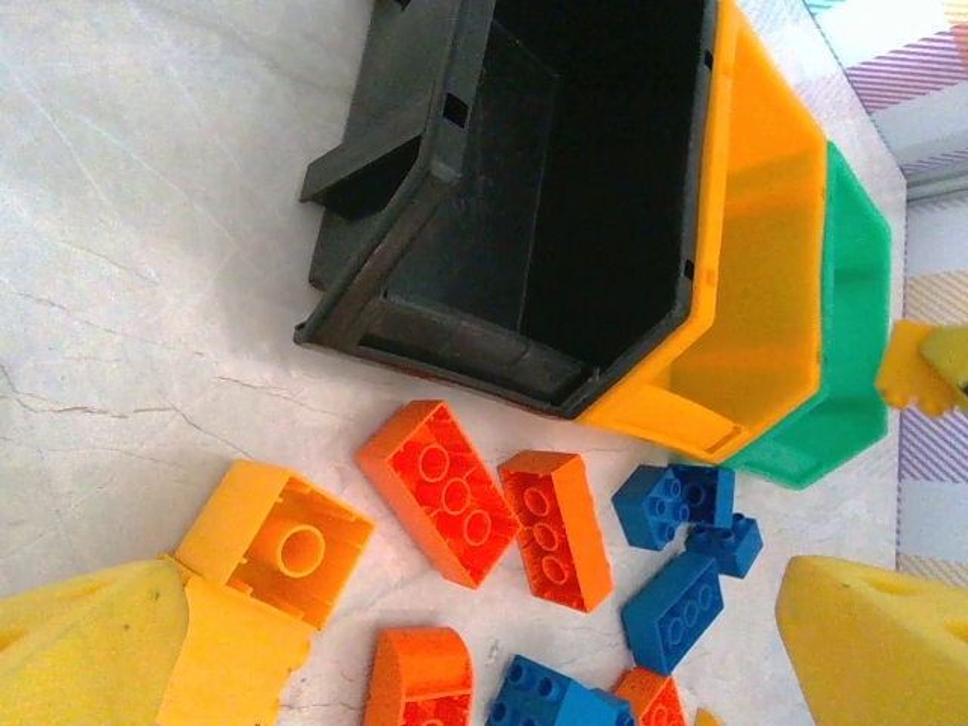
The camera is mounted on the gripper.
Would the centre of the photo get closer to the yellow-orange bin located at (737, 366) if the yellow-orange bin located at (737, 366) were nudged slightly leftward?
yes
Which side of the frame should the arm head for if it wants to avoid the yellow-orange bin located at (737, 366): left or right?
left
